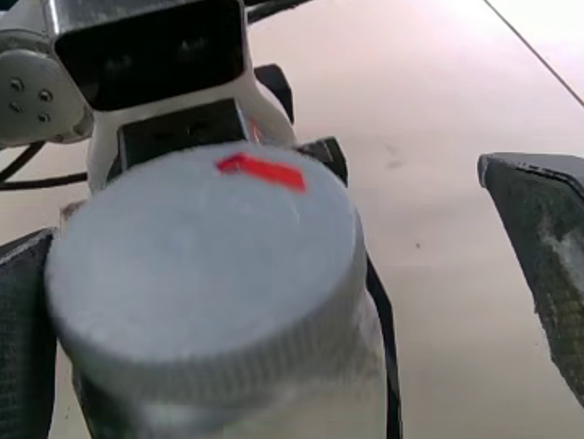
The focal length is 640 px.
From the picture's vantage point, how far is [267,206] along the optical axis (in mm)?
97

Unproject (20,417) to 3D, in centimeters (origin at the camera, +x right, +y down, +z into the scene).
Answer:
(-3.2, 2.3, 7.3)

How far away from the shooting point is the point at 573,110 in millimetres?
419

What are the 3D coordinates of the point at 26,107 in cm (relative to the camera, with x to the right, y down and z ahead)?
(-10.8, -4.6, 24.8)

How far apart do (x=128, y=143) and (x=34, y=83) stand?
0.358ft

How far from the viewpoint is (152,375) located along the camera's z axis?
0.081 m

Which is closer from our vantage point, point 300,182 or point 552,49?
point 300,182

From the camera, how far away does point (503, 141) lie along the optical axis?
39.7 centimetres

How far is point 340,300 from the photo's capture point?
87 millimetres

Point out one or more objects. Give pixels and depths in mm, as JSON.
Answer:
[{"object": "grey lid", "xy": [204, 269], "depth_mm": 89}]

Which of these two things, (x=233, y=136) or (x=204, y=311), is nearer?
(x=204, y=311)

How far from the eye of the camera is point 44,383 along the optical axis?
0.081 m

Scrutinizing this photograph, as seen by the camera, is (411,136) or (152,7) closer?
(152,7)

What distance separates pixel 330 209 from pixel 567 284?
0.105 feet

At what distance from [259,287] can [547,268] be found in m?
0.037

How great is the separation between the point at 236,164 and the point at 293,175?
0.010 m

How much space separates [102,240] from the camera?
9.5 cm

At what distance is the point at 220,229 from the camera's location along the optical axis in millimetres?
94
